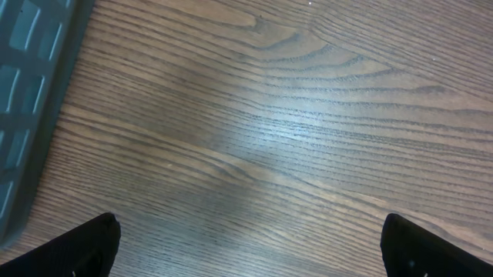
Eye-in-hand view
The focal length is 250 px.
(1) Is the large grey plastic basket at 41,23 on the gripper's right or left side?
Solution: left
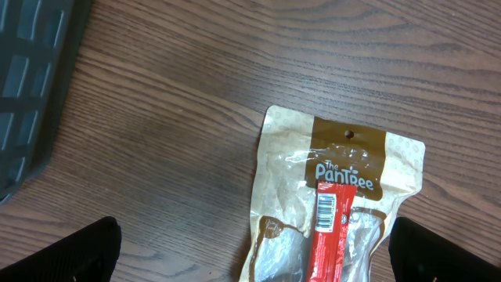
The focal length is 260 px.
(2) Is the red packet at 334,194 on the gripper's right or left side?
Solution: right
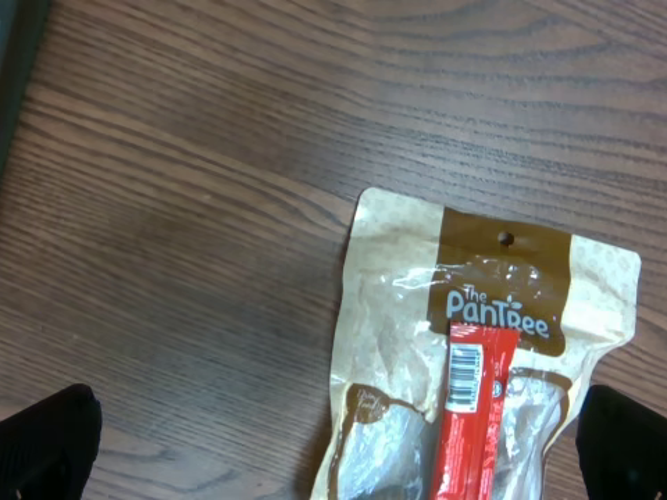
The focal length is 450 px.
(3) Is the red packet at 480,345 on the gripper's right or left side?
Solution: right
